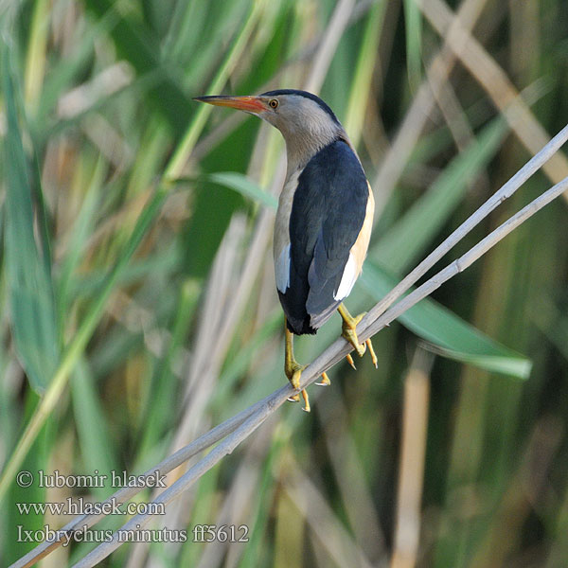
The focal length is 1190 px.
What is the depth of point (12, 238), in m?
0.868
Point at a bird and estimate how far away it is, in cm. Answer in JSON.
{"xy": [313, 220], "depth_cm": 81.3}
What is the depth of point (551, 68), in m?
1.208
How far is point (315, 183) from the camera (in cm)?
83.3
